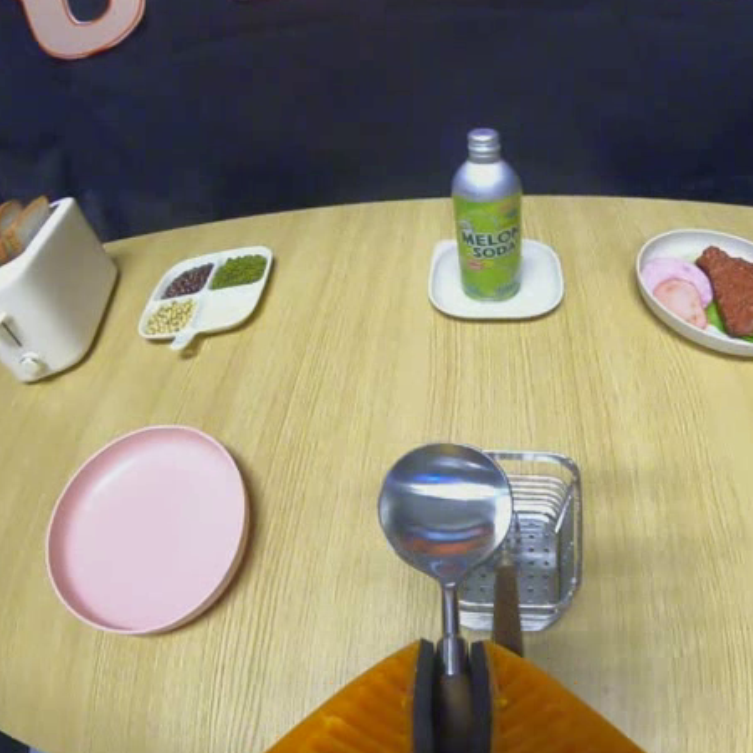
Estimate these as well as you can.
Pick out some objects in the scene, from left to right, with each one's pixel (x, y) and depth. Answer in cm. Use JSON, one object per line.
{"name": "pink plate", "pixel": [149, 531], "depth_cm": 40.6}
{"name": "white divided dish", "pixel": [215, 310], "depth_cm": 56.4}
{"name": "green soda bottle", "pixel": [486, 189], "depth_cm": 42.9}
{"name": "white divided dish", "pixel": [541, 290], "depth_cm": 54.5}

